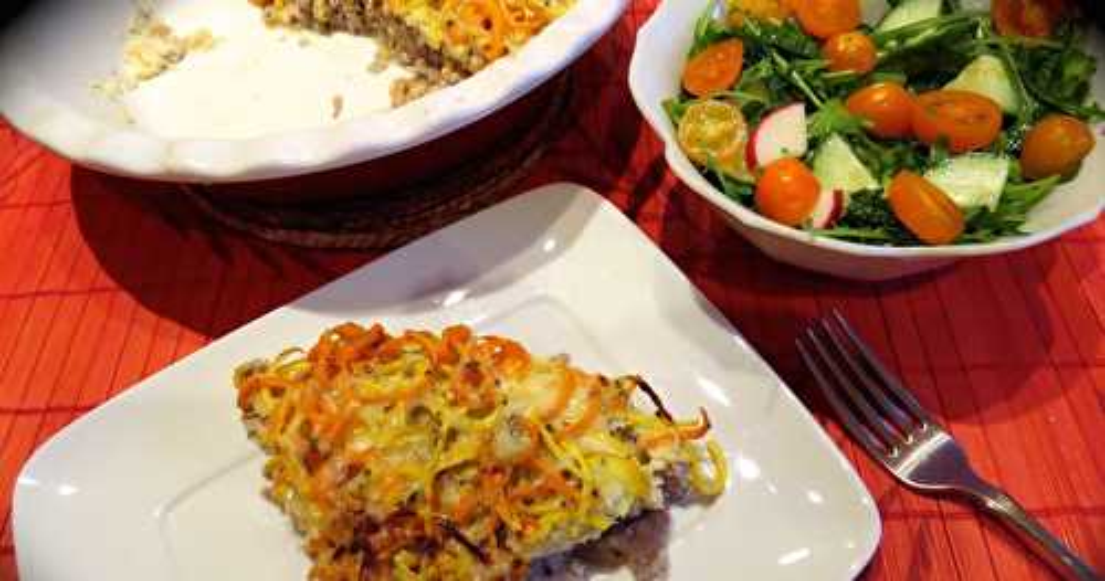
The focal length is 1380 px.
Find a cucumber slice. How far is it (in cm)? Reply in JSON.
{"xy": [973, 180], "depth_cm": 46.7}
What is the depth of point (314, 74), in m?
0.615
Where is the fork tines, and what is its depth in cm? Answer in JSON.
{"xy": [860, 387], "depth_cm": 46.9}
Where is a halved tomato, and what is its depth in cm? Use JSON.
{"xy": [714, 135], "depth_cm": 47.5}
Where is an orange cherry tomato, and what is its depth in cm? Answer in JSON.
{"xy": [955, 120], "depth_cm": 47.3}
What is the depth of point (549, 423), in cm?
42.4
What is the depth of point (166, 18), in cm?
64.9
